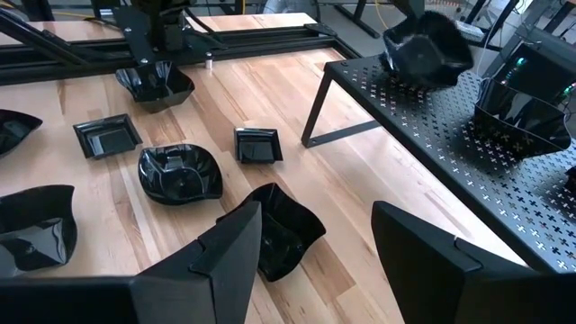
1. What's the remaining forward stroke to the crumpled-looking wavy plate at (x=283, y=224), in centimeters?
Looks like 19.5 cm.
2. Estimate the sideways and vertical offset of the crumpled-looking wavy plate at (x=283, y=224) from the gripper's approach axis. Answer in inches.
The in-plane displacement from the gripper axis to the crumpled-looking wavy plate at (x=283, y=224) amounts to 0.9 in left and 5.2 in down.
